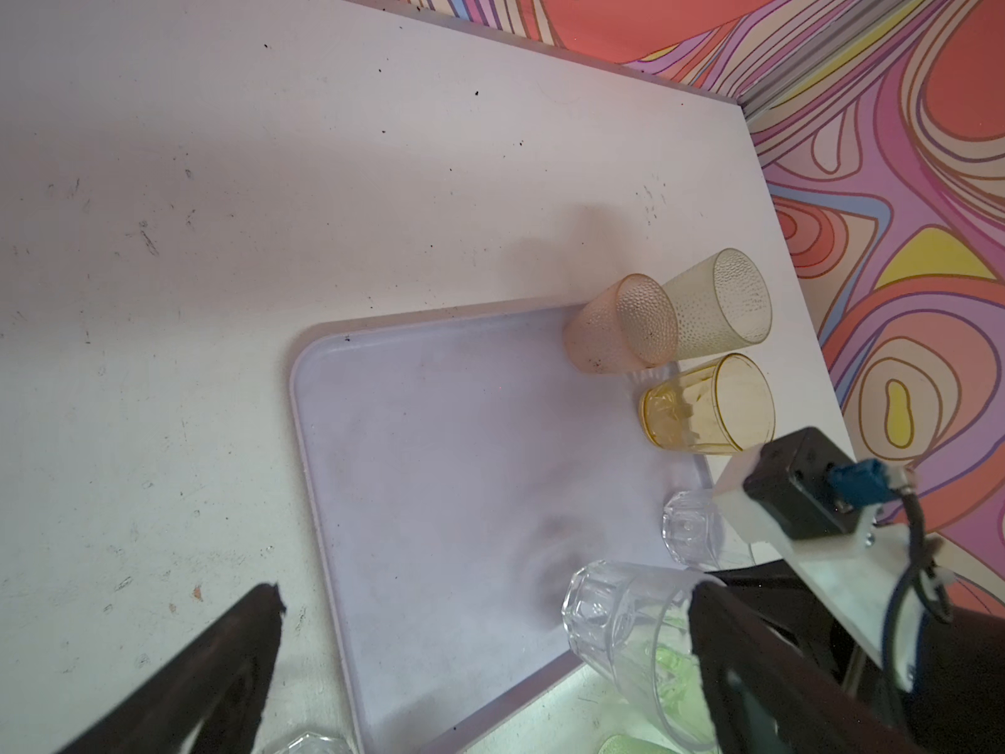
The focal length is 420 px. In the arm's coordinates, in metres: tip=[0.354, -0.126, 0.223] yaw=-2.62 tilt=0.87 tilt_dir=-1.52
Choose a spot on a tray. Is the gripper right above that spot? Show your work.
Tray: at (487, 475)
Going straight down, the gripper lands at: (328, 543)
Offset right in the picture ≈ 0.116 m
Offset up in the picture ≈ 0.042 m
Picture right, in the arm's axes = (cos(yaw), sin(yaw)) = (cos(-2.62), sin(-2.62)) = (-0.867, -0.498)
Picture up, in the arm's axes = (-sin(yaw), cos(yaw)) = (0.498, -0.867)
Move = offset right · picture right + offset up · picture up = 0.116 · (-0.867, -0.498) + 0.042 · (0.498, -0.867) = (-0.080, -0.094) m
Goal = tip + move = (0.354, -0.126) + (-0.080, -0.094) = (0.274, -0.220) m
Length of the move = √((-0.080)² + (-0.094)²) = 0.123 m
Lined up (within 0.02 m)? 0.123 ≥ 0.02, so no
